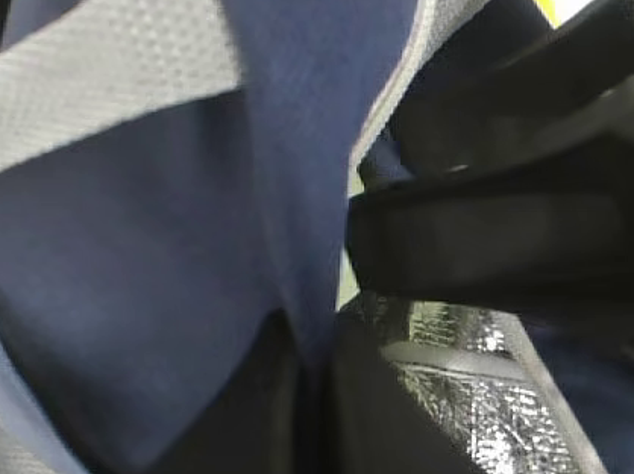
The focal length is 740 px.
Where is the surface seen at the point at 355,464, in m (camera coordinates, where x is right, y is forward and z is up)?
(0.004, 0.076, -0.023)

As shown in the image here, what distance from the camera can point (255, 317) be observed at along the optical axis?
0.120 m

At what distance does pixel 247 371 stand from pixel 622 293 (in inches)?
3.35

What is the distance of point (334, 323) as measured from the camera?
11.1cm

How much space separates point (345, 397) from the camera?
0.298ft

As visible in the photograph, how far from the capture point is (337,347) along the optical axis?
0.343 feet

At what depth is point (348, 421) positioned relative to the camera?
86mm

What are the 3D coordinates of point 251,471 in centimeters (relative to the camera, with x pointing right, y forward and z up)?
(-0.6, 7.3, -2.3)

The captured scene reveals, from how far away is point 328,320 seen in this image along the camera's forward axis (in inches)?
4.28

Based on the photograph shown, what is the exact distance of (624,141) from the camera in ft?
0.442

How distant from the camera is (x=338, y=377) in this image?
0.096 m

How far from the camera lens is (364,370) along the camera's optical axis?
0.321 feet

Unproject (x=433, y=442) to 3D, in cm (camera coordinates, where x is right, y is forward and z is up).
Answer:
(1.2, 8.2, -2.2)
